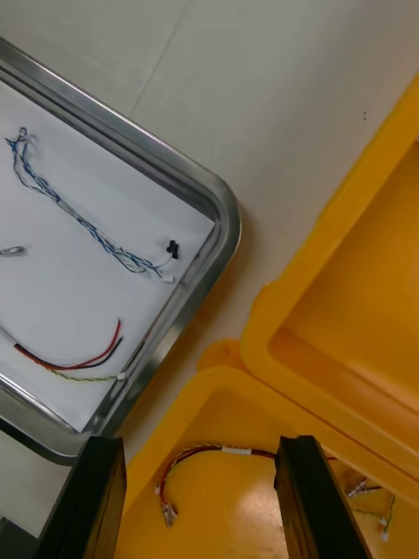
So how far away from us is the point at (374, 501) in this picture? Answer in a sentence. Answer: It's roughly 277mm from the lens.
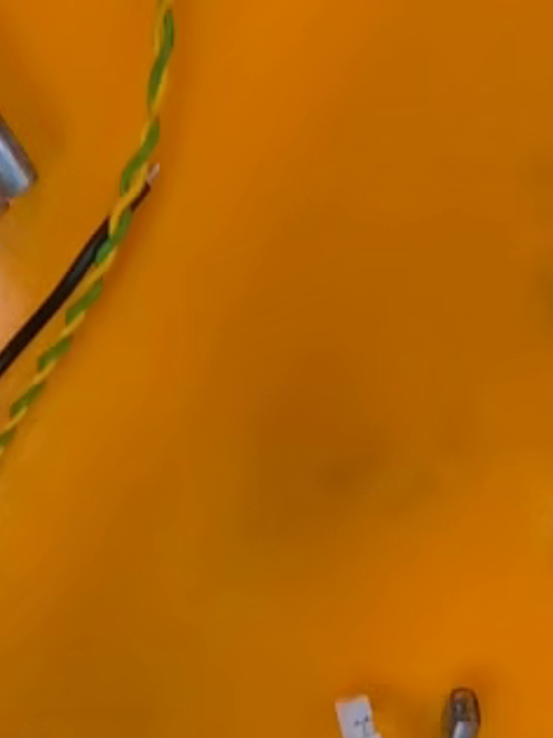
So how far away from us is the point at (244, 242) in this picture? Answer in a sentence. Answer: It's roughly 118mm from the lens.
